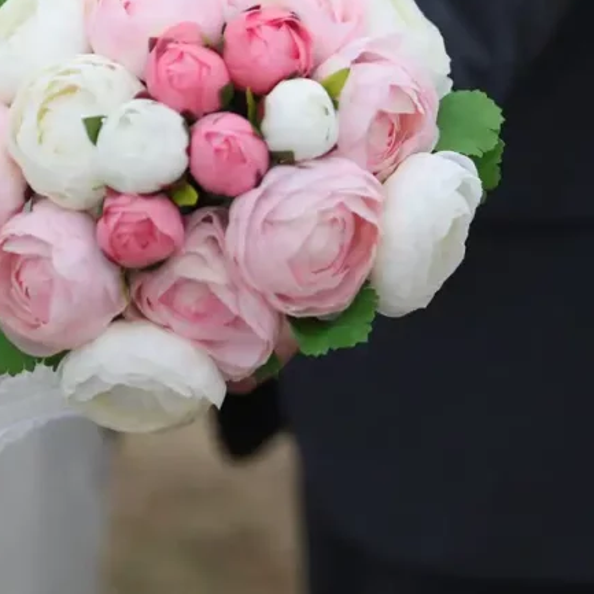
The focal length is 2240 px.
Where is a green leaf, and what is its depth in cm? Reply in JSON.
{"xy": [338, 325], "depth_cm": 86.5}
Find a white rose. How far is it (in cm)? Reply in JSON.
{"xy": [141, 379], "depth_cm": 83.5}
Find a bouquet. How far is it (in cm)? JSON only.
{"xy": [177, 179], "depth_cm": 82.2}
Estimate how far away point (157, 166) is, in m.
0.809
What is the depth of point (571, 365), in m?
1.309
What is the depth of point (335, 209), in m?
0.818
